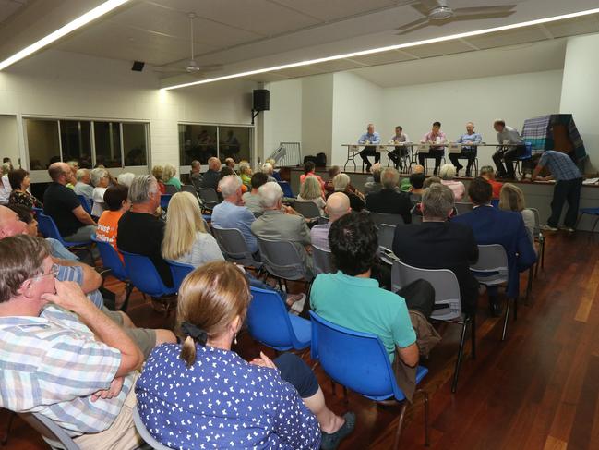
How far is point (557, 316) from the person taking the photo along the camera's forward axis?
12.0 feet

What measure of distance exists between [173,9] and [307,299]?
456cm

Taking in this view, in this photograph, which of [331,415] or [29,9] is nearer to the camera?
[331,415]

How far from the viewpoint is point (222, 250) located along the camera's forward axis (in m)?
3.94

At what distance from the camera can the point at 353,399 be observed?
246 cm

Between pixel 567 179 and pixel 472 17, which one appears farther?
pixel 567 179

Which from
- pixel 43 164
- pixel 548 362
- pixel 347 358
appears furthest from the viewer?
pixel 43 164

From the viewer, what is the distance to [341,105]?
13297mm

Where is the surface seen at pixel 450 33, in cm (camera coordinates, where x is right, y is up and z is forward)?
(212, 267, 573)

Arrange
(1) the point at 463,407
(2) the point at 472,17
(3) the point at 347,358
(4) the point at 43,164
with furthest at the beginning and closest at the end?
(4) the point at 43,164, (2) the point at 472,17, (1) the point at 463,407, (3) the point at 347,358

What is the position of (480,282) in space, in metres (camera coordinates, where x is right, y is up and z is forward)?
(1.40, -0.44, 3.18)

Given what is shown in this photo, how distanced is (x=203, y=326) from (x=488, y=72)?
14082mm

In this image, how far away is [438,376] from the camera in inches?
107

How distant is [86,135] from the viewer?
909 centimetres

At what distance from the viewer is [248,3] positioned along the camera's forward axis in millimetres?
5449

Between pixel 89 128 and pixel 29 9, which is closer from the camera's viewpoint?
pixel 29 9

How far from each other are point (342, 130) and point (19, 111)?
350 inches

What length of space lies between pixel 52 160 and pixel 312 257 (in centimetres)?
755

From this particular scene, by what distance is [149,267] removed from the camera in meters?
2.92

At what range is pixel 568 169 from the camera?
6938mm

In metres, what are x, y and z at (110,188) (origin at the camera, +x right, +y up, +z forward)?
(-1.66, 0.32, 3.60)

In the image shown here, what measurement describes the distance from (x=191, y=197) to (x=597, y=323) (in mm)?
3523

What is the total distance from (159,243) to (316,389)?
1730mm
